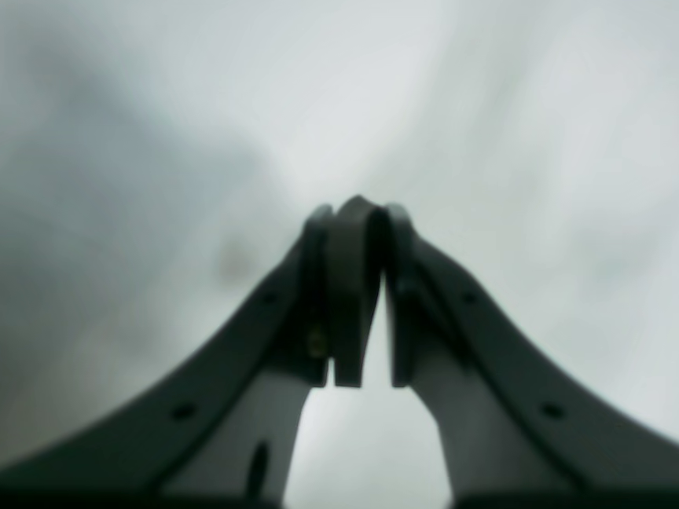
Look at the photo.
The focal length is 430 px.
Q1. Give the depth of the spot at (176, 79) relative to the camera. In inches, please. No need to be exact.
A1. 8 in

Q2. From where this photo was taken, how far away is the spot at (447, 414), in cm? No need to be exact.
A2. 8 cm

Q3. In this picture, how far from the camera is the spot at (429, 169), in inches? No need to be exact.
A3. 8 in

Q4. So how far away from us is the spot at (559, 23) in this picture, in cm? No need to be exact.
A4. 21 cm

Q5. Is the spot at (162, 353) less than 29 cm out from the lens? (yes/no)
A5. yes

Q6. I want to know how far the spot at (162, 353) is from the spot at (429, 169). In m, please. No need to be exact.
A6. 0.15 m

